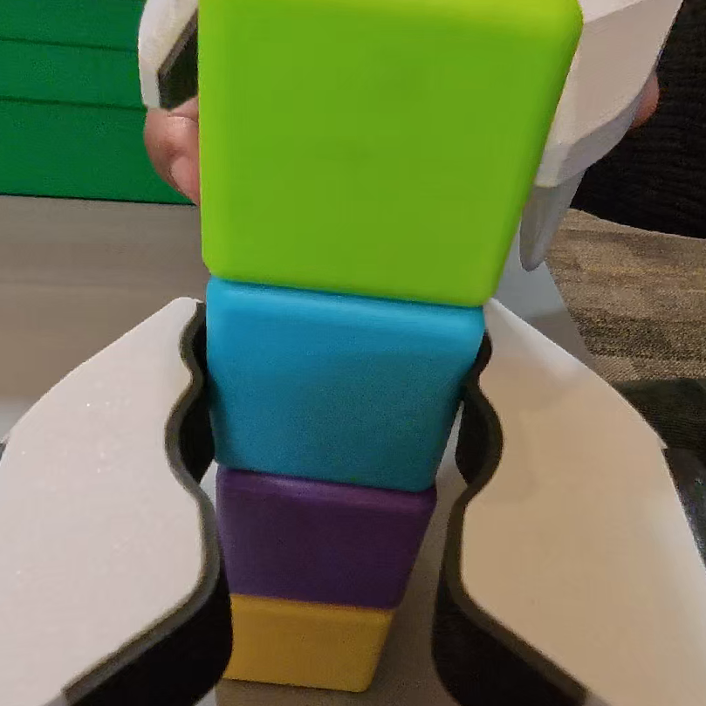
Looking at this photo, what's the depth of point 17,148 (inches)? It's about 12.7 inches away.
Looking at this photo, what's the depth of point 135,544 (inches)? I'd estimate 3.1 inches.
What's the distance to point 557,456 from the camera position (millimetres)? Depth: 91 millimetres.
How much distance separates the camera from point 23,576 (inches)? It's roughly 2.9 inches from the lens.
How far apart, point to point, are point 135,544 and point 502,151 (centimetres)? Best guess: 6.4 centimetres.
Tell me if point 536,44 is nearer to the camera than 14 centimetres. yes
